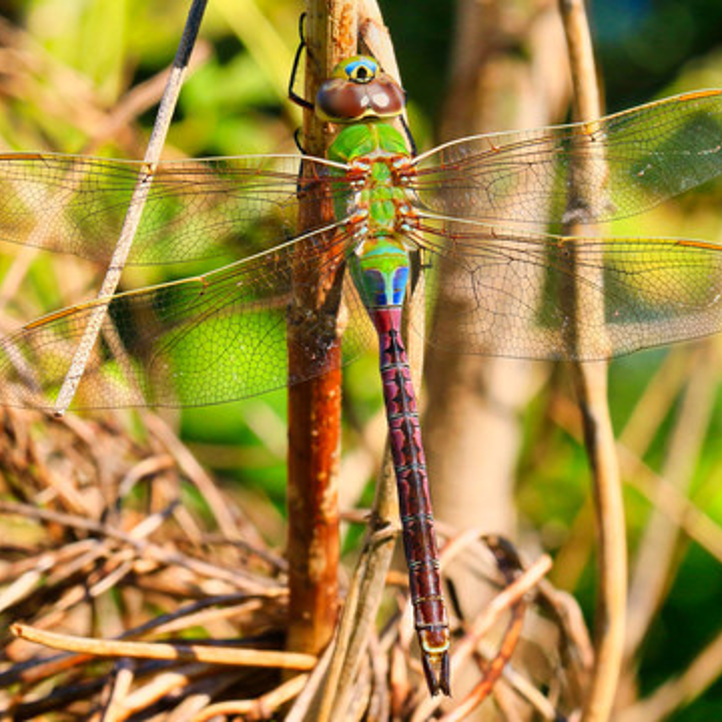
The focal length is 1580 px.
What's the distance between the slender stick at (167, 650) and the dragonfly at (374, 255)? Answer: 6 cm.
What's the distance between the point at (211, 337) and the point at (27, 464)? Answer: 3 cm.
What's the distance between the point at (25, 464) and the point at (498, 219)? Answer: 7 cm.
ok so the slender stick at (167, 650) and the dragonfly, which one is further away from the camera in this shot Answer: The dragonfly.
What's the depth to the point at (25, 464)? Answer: 20 cm.
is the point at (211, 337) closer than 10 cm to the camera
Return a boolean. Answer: False
